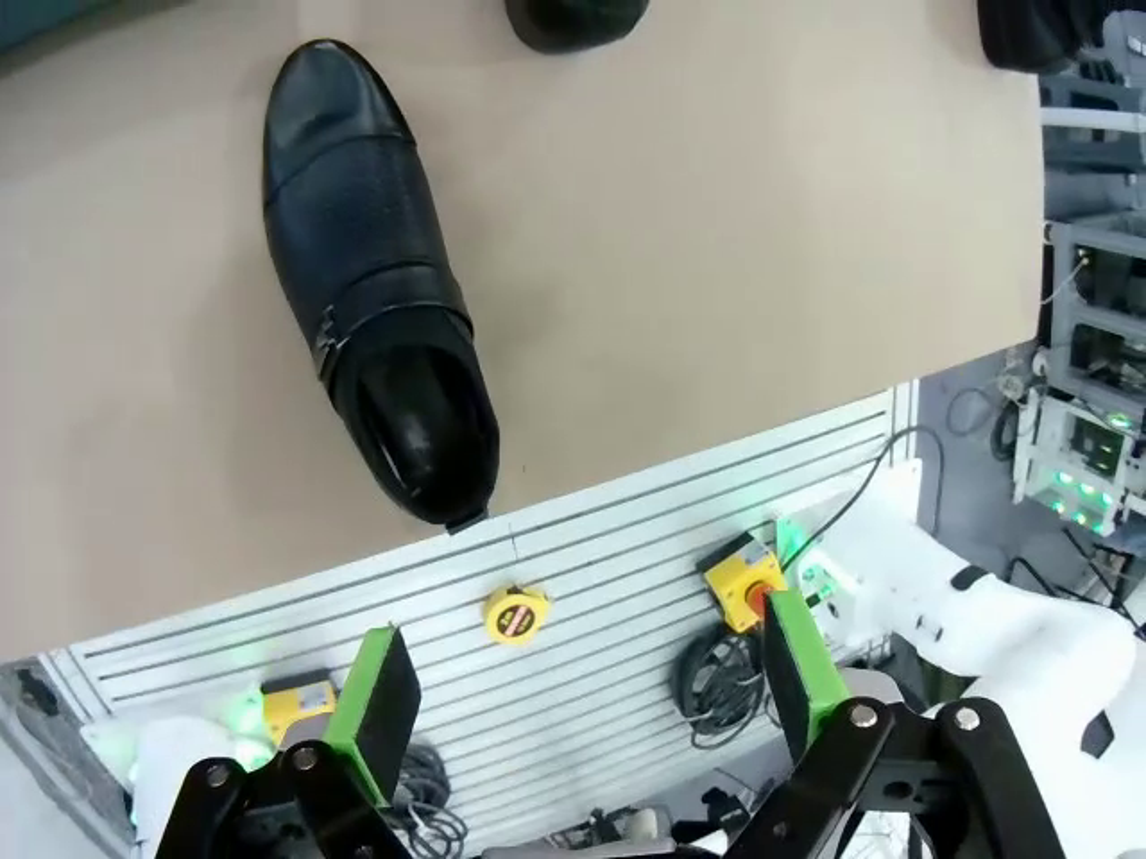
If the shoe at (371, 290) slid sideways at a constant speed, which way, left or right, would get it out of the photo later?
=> right
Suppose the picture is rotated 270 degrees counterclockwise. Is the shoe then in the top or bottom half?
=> top
